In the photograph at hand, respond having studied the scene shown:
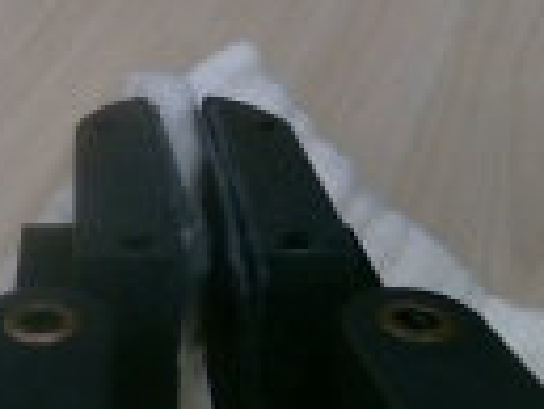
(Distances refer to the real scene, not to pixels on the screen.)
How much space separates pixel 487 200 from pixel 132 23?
0.097 metres

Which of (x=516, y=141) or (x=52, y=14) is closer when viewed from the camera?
(x=52, y=14)

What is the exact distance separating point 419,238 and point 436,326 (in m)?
0.136

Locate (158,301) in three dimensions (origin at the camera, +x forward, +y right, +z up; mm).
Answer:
(78, -10, -8)

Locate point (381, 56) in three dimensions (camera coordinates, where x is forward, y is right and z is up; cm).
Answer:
(24.7, 2.8, 3.9)

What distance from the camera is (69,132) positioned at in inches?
7.47

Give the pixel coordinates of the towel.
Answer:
(461, 280)

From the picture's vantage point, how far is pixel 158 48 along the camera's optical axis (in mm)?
212

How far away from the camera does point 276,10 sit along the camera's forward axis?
0.237 metres

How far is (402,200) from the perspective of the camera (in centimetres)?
22.6

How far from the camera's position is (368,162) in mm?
227

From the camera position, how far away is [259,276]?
0.080 metres

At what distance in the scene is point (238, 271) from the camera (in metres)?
0.084

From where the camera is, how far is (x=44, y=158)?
7.24 inches

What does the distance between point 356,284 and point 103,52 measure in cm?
13.8

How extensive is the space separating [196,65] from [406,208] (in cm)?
6.0
